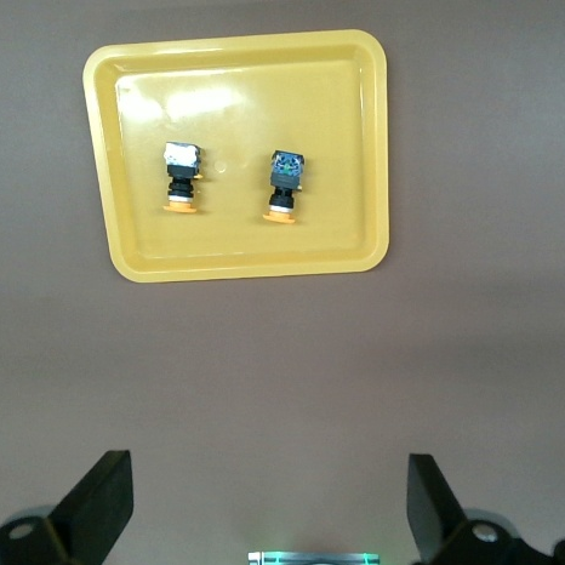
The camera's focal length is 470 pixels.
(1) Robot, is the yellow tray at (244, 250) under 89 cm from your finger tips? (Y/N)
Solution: Y
